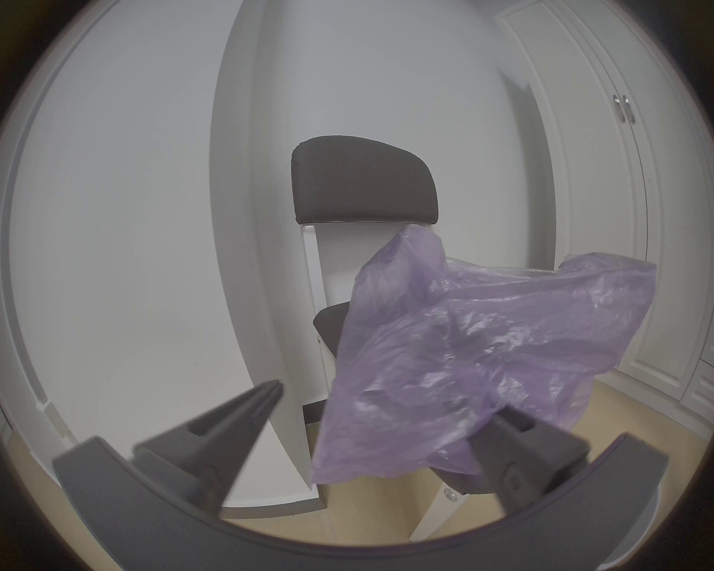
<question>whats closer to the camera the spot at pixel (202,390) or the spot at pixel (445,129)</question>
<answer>the spot at pixel (202,390)</answer>
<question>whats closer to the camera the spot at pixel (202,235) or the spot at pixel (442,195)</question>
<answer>the spot at pixel (202,235)</answer>
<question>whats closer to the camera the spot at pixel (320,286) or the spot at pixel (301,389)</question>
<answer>the spot at pixel (320,286)</answer>
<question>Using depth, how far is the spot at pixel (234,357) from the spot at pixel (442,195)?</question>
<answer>666 mm</answer>
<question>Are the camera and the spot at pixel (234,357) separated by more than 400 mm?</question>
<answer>nope</answer>
